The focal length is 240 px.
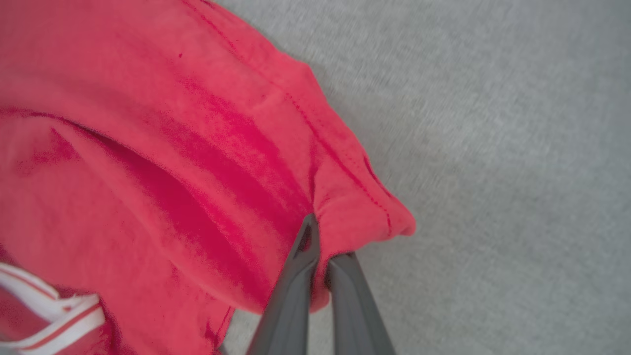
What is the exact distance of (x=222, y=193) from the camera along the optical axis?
12.7 cm

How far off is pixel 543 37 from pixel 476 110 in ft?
0.205

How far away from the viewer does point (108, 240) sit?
0.141 m

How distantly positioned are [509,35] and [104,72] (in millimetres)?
234

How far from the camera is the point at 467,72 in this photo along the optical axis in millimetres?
133

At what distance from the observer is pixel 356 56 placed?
13.5 cm

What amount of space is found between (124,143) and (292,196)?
9.3 cm

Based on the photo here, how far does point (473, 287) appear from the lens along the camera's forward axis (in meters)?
0.126

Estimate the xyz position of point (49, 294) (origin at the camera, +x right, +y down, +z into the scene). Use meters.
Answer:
(-0.163, 0.072, 0.143)

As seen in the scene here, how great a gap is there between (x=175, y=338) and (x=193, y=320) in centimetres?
1.6

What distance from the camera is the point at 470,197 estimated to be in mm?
128

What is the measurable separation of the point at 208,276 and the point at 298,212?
2.18 inches

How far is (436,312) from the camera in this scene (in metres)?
0.127

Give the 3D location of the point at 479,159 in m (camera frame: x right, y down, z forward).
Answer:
(0.087, -0.009, 0.129)

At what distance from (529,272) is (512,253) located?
14mm

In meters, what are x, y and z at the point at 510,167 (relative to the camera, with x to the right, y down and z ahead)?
(0.104, -0.005, 0.128)

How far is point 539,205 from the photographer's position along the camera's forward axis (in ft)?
0.415

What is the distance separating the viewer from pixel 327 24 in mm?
137
